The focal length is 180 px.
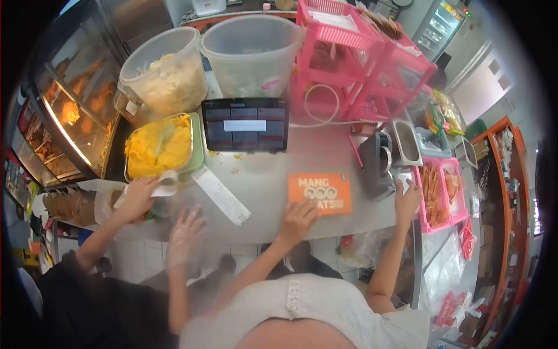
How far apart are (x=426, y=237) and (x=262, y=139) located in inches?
27.81

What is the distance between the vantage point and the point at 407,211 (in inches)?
12.68

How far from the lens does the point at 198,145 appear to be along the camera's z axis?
527 mm

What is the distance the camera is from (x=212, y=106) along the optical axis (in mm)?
452

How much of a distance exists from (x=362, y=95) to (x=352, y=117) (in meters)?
0.103

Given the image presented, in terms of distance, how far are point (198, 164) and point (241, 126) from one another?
0.174 meters

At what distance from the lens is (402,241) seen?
31.7 cm

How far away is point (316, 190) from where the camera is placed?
464mm

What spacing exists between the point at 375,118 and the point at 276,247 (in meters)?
0.587

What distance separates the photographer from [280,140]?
1.721ft

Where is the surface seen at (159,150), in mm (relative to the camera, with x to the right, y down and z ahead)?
(-355, -93, 460)

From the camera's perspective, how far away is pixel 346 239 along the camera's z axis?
75.5 centimetres

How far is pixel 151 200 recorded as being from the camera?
390 mm

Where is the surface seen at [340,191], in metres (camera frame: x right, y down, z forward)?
(0.174, 0.030, 0.460)

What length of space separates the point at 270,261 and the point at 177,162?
1.233ft

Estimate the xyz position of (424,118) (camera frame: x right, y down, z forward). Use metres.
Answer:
(0.632, -0.264, 0.528)

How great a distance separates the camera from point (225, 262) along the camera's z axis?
1114mm

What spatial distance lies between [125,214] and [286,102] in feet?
1.730
